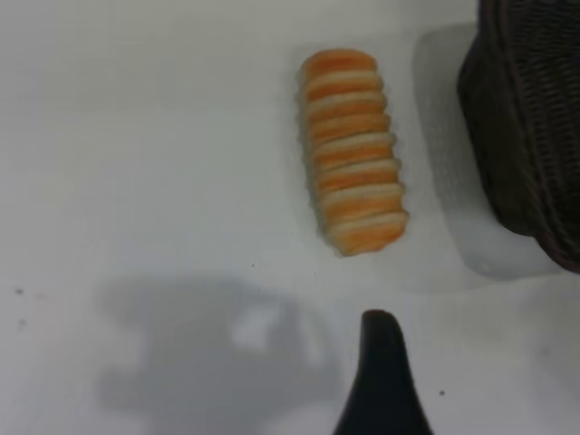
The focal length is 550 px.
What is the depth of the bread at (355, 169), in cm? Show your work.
Real span ≈ 14.7 cm
Edges: (337, 49), (368, 251)
Span in pixels = √((368 - 337)² + (251 - 49)²) = 204 px
Distance = focal length · real span / span in pixels = 550 · 14.7 / 204 = 39.6 cm
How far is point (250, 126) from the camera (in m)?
0.415
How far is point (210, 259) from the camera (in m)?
0.392
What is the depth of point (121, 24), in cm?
41.3
